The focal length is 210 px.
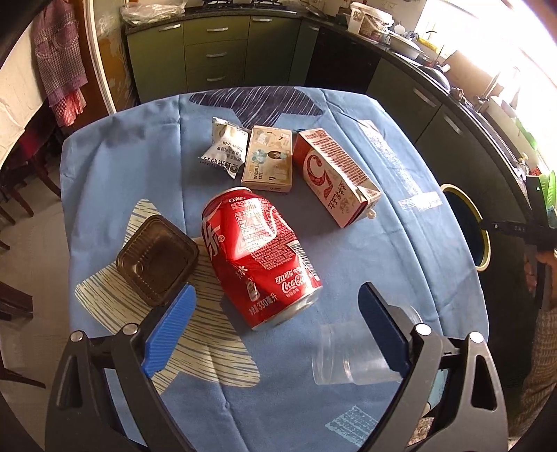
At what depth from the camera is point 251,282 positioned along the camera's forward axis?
0.142 metres

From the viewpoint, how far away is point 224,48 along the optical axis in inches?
44.34

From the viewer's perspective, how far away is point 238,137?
245mm

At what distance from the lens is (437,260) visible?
0.241 meters

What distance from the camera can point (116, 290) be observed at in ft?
0.556

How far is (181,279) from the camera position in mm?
175

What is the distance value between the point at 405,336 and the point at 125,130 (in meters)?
0.404

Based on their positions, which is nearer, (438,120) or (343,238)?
(343,238)

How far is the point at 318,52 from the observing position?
107.8cm

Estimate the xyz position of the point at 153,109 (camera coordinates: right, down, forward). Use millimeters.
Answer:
(-202, -194, 269)

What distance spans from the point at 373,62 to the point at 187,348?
1248mm

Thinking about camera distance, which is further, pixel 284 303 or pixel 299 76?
pixel 299 76

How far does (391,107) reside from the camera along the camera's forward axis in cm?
79.5

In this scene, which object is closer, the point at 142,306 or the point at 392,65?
the point at 142,306

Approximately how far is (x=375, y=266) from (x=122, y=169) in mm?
353

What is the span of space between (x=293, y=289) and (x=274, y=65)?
1879 mm

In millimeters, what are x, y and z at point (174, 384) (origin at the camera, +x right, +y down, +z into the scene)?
(-93, 143, 141)
